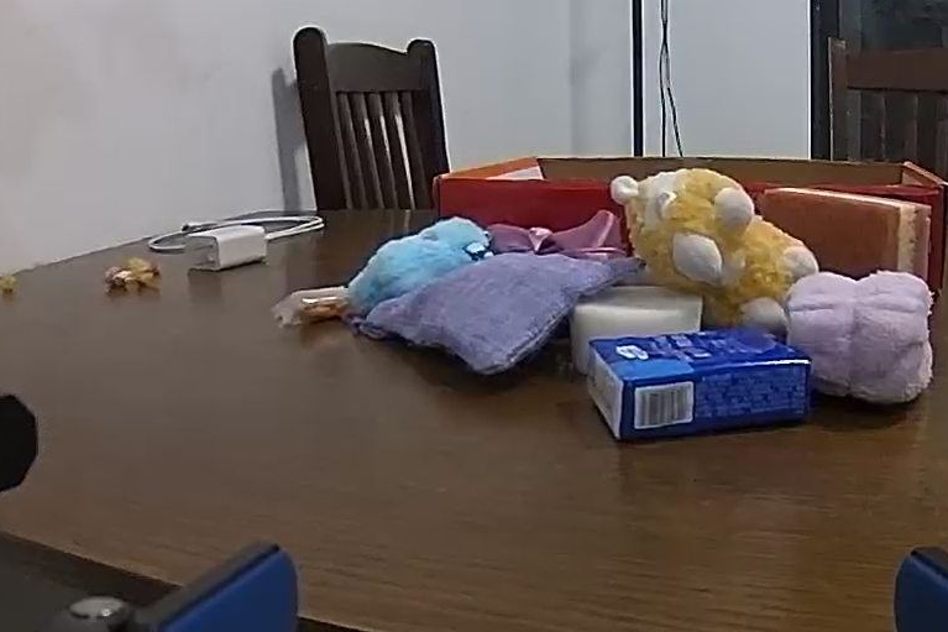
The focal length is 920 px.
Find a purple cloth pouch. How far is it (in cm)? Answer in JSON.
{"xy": [493, 306], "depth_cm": 41.0}
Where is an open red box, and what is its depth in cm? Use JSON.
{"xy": [549, 194], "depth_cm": 57.5}
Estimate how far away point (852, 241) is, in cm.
45.0
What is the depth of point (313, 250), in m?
0.78
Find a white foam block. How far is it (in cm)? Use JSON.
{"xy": [635, 318], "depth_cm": 39.4}
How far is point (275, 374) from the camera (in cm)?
41.9
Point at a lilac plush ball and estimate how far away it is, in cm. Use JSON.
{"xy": [864, 330], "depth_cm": 33.6}
